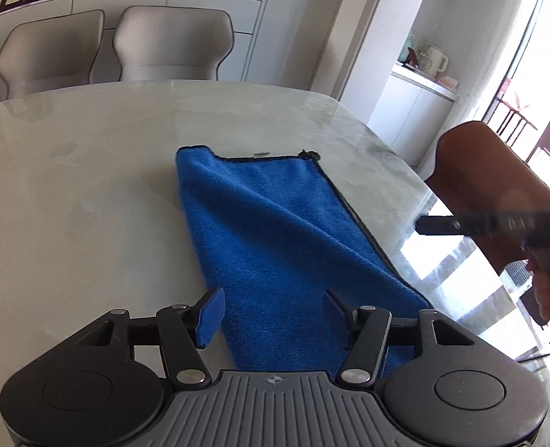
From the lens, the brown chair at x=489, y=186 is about 634 millimetres away.
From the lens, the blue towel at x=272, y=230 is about 241 millimetres away.
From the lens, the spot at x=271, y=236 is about 239 millimetres away.
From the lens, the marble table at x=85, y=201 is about 235 millimetres away.
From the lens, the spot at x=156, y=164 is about 300 millimetres away.
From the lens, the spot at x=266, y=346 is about 166 millimetres away.
